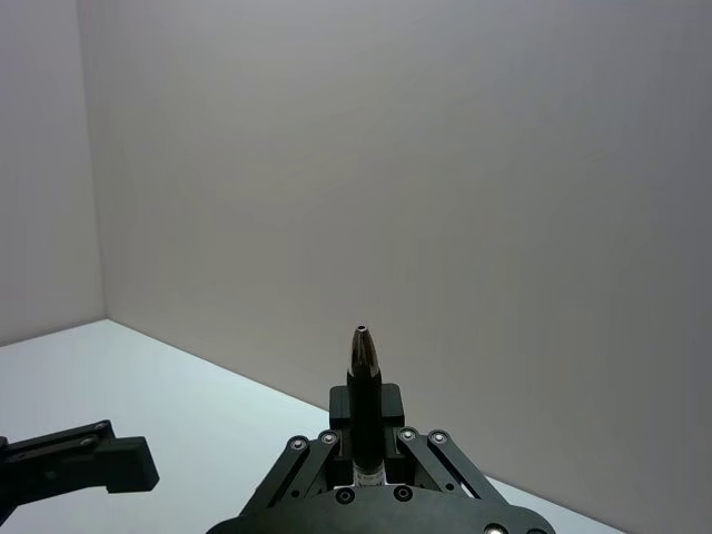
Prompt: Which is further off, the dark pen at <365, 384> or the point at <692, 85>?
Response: the point at <692, 85>

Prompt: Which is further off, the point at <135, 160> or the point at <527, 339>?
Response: the point at <135, 160>

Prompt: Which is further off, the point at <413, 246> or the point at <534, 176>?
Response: the point at <413, 246>

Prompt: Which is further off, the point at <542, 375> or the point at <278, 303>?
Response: the point at <278, 303>

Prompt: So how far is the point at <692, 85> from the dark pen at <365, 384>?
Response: 13.9 in

